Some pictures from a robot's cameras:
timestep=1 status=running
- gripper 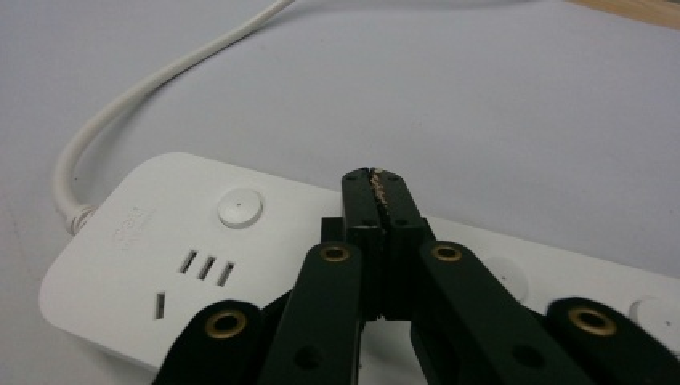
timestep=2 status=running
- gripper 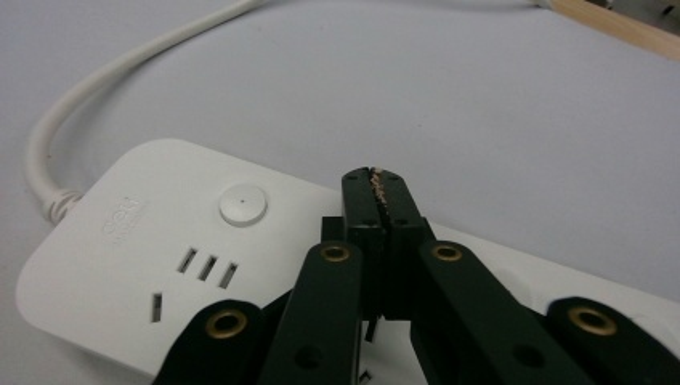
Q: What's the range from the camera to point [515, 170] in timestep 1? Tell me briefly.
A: 16.7 centimeters, roughly.
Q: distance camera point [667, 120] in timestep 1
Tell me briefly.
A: Approximately 18.9 centimeters.
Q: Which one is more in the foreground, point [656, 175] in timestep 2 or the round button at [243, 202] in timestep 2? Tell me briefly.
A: The round button at [243, 202] in timestep 2, it seems.
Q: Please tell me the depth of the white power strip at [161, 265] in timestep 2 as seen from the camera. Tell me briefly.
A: Around 9.7 centimeters.
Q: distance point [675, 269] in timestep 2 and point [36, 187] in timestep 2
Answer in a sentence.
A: That's roughly 25.4 centimeters.
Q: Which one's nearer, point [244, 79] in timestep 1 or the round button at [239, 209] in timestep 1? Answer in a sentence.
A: The round button at [239, 209] in timestep 1 is in front.
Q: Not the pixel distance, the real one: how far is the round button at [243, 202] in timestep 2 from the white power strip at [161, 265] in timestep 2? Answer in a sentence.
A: My estimate is 2.9 centimeters.
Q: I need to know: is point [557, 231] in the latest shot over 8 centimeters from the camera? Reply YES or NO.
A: YES
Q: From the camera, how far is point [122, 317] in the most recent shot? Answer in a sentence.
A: I'd estimate 8.8 centimeters.
